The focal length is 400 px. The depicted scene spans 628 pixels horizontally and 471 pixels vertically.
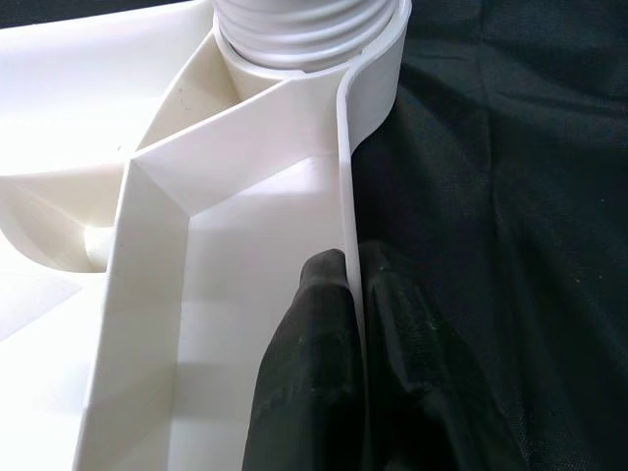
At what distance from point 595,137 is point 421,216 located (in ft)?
0.21

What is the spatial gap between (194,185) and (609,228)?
0.14 metres

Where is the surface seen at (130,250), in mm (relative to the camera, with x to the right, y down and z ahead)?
(-54, 5, 115)

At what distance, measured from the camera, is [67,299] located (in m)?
0.15

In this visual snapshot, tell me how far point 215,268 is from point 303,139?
54mm

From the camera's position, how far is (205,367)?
0.12 m

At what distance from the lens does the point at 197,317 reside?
0.13 m

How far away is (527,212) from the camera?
0.13 meters

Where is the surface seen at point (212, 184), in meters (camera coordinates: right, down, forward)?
(-0.039, -0.019, 0.148)

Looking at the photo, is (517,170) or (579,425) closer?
(579,425)

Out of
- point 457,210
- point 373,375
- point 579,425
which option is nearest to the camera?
point 373,375

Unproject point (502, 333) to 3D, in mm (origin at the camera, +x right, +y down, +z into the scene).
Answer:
(53, 28, 113)

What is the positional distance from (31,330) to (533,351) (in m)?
0.17

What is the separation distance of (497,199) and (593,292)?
3.9cm

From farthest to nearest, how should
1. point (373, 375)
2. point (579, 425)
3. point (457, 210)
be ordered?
1. point (457, 210)
2. point (579, 425)
3. point (373, 375)

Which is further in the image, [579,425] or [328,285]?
[579,425]

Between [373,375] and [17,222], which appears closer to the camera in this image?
[373,375]

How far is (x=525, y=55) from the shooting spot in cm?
15.7

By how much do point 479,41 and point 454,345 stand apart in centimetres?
14.8

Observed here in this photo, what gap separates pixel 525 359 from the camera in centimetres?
10.8

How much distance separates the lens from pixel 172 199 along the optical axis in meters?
0.15

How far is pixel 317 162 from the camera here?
0.14 m

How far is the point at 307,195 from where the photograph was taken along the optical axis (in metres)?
0.14
